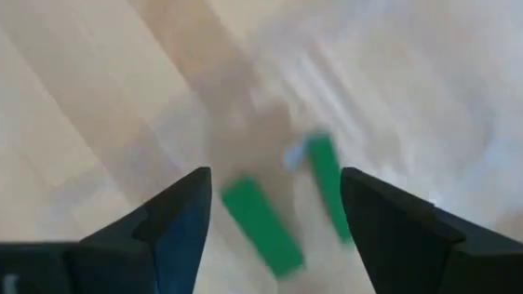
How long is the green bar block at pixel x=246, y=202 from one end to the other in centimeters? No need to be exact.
Approximately 8 cm
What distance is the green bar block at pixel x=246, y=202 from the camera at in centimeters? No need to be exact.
Approximately 21 cm
